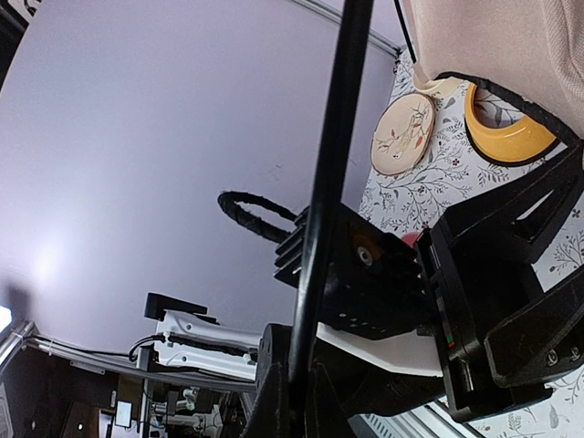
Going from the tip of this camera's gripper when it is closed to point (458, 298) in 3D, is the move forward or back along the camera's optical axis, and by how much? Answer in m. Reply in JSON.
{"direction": "forward", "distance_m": 0.023}

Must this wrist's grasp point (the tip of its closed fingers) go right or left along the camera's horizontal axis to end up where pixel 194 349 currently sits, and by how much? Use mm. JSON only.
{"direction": "left", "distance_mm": 101}

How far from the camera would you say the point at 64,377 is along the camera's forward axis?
669mm

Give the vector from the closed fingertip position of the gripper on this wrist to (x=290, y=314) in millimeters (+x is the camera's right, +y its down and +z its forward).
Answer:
(-9, 207, 712)

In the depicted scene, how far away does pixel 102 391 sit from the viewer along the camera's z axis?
0.71 metres

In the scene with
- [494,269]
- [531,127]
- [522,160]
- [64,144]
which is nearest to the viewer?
[494,269]

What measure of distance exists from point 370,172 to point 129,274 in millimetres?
623

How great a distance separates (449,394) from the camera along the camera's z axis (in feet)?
0.34

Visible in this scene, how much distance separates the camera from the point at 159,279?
675mm

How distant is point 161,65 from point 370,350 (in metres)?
0.71

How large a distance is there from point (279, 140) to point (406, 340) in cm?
65.5

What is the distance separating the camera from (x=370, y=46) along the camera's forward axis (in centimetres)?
76.6

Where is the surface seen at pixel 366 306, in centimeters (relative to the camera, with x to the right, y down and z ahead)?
(2.1, 2.6, 8.6)

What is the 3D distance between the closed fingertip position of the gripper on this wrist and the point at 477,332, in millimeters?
72

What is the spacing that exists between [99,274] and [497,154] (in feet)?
2.71

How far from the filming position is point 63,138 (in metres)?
0.55

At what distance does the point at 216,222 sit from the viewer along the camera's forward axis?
27.62 inches

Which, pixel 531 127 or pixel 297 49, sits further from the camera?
pixel 297 49

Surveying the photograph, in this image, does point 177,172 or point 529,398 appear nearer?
point 529,398

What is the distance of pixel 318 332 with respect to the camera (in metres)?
0.10

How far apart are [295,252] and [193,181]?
24.54 inches

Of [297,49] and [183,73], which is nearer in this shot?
[183,73]

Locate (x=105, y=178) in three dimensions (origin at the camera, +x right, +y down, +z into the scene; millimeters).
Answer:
(-417, -86, 599)

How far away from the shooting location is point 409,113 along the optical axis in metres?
0.62

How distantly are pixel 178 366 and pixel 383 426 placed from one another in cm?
38.8

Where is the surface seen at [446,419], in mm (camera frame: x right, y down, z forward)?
(224, 295, 350)

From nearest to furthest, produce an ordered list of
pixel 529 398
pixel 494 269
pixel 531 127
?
pixel 529 398
pixel 494 269
pixel 531 127
